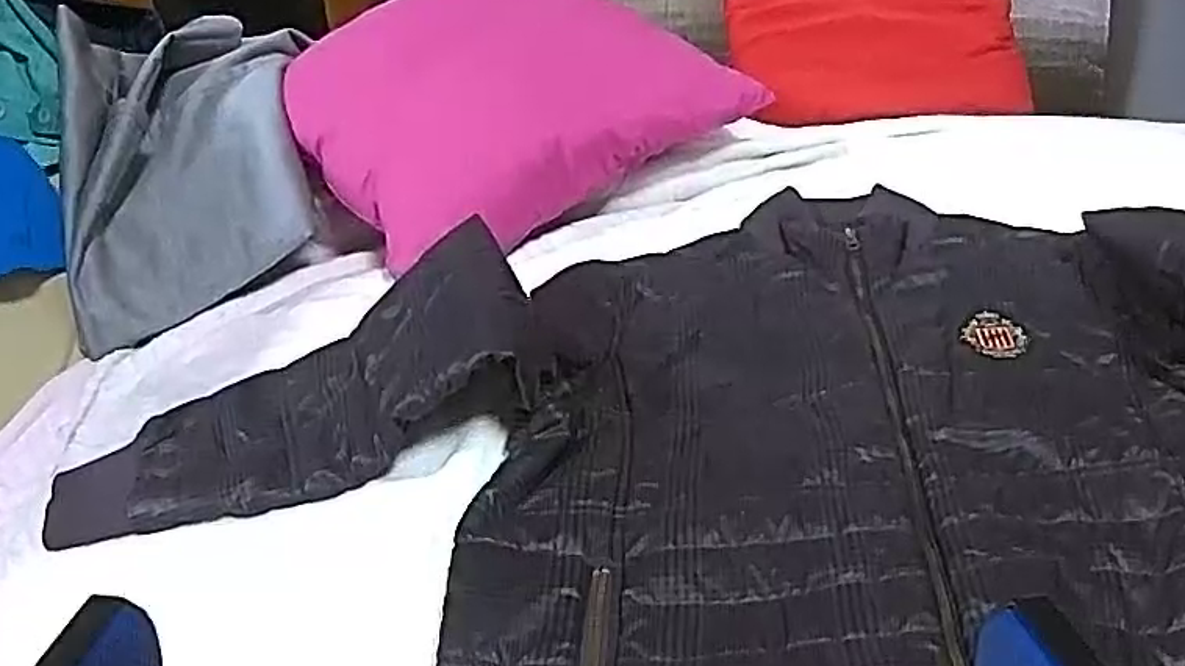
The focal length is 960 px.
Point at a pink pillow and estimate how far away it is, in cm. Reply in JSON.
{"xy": [497, 89], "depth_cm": 86.0}
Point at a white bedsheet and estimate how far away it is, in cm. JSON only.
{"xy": [297, 626], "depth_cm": 49.5}
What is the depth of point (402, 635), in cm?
47.9
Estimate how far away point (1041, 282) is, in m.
0.648
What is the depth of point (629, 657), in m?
0.418
